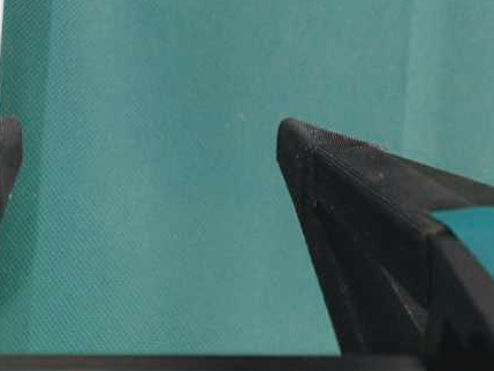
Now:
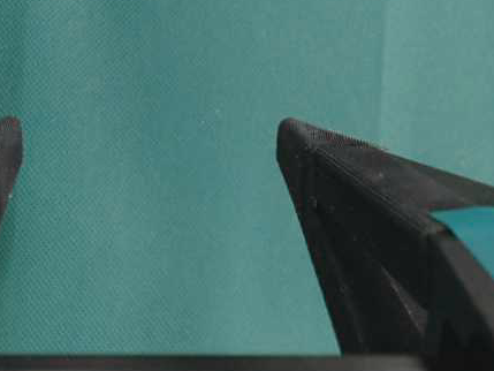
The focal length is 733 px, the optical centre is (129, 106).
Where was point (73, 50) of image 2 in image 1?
[98, 51]
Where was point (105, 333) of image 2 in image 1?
[126, 333]
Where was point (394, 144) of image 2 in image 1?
[416, 150]
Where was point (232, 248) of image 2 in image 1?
[253, 251]
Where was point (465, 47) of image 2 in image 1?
[490, 55]
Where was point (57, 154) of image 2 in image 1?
[81, 155]
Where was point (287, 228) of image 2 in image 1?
hidden
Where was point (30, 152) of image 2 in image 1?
[55, 152]
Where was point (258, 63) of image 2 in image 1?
[283, 68]
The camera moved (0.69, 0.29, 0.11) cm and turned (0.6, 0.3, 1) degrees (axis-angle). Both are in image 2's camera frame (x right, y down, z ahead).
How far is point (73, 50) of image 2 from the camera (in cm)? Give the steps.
Same point in image 1: (98, 51)
Lens distortion: small
With the camera's turn undone = (98, 51) rotated by (-0.6, -0.3, -1) degrees = (93, 59)
Shift in x = 93 − 73 = 20 px
Pixels from centre = 93 − 129 = -36 px
Depth = (focal length × move right − pixels from centre × move ahead) / shift = (733 × 0.69 − (-36) × 0.11) / 20 = (505.77 − (-3.96)) / 20 = 509.73 / 20 = 25.5 cm
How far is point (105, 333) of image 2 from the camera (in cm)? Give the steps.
Same point in image 1: (126, 333)
Lens distortion: small
With the camera's turn undone = (126, 333) rotated by (-0.6, -0.3, -1) degrees = (126, 341)
Shift in x = 126 − 105 = 21 px
Pixels from centre = 126 − 129 = -3 px
Depth = (focal length × move right − pixels from centre × move ahead) / shift = (733 × 0.69 − (-3) × 0.11) / 21 = (505.77 − (-0.33)) / 21 = 506.1 / 21 = 24.1 cm
